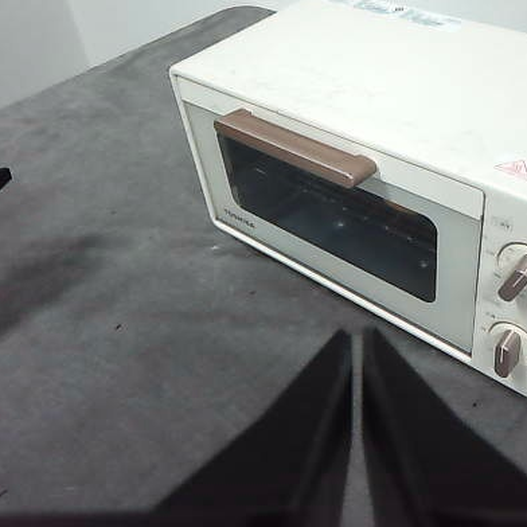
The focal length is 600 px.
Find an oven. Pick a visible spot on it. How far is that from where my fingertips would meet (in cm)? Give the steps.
Where the fingertips would meet: at (358, 348), depth: about 12.3 cm
Oven: at (437, 179), depth: about 38.5 cm
Ahead = object depth - fingertip depth = 38.5 - 12.3 = 26.2 cm
Right of the fingertips: about 5.2 cm
Down from the fingertips: about -4.4 cm
Total distance = sqrt(ahead^2 + right^2 + down^2) = sqrt(26.2^2 + 5.2^2 + (-4.4)^2) = 27.1 cm
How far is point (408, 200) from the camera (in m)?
0.415
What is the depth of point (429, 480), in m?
0.071
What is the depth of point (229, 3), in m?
1.156
